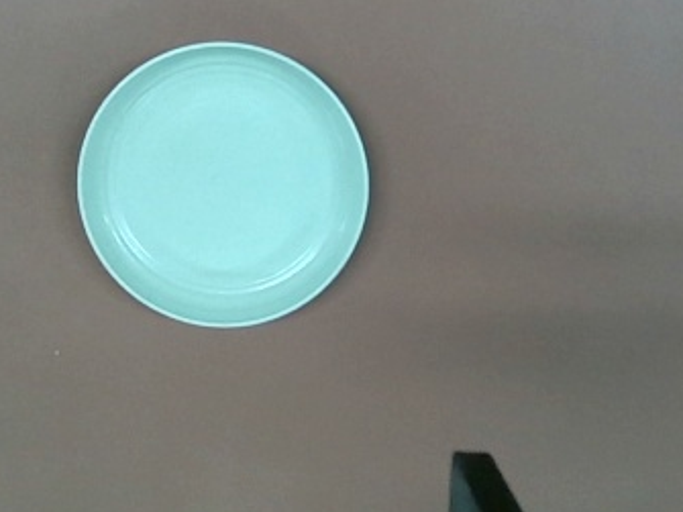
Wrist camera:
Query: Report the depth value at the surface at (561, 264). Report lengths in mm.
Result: 589mm
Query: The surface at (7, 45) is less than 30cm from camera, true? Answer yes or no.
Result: no
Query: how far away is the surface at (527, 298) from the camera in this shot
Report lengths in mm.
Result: 595mm
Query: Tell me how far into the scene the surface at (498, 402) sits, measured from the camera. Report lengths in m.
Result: 0.616m
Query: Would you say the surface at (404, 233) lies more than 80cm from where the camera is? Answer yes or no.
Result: no
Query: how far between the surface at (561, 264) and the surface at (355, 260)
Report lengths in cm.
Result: 14.9cm
